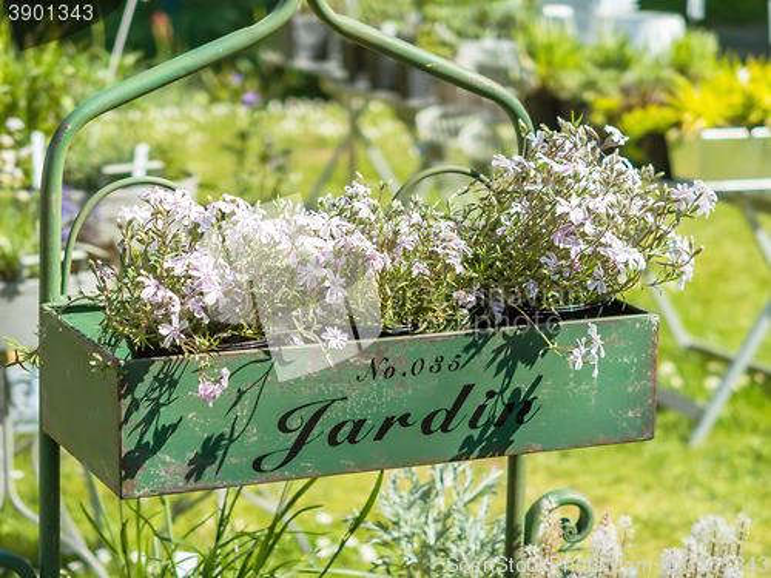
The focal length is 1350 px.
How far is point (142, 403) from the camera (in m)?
0.880
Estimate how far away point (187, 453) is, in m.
0.901
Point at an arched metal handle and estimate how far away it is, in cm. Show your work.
Position in the image: (88, 210)
Edges: (59, 290), (138, 178)
Apparent size = √((138 - 59)² + (290 - 178)²) = 137 px
True size ≈ 10.2 cm
Distance = focal length × true size / apparent size = 1350 × 10.2 / 137 = 100.5 cm
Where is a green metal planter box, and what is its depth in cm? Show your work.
Position in the image: (343, 403)
Edges: (47, 421), (653, 389)
Apparent size = √((653 - 47)² + (421 - 389)²) = 607 px
True size ≈ 42.3 cm
Distance = focal length × true size / apparent size = 1350 × 42.3 / 607 = 94.1 cm
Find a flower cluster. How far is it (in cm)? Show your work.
Position in the image: (582, 221)
Edges: (474, 224), (708, 215)
Apparent size = √((708 - 474)² + (224 - 215)²) = 234 px
True size ≈ 17.0 cm
Distance = focal length × true size / apparent size = 1350 × 17.0 / 234 = 98.1 cm
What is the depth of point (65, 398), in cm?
95.2
